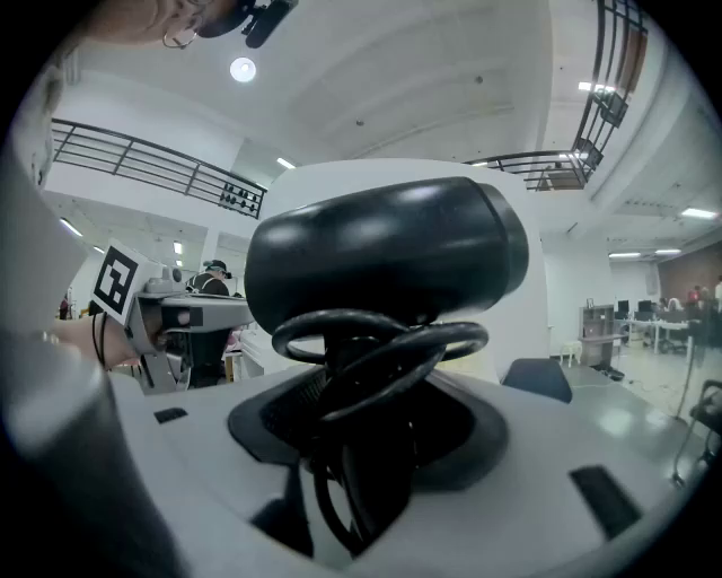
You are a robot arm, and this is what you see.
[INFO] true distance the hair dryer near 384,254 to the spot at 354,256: 1.3 cm
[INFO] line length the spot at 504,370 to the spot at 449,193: 124.5 cm
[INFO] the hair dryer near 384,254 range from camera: 7.4 cm
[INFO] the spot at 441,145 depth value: 349.5 cm
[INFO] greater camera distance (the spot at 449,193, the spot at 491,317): the spot at 491,317
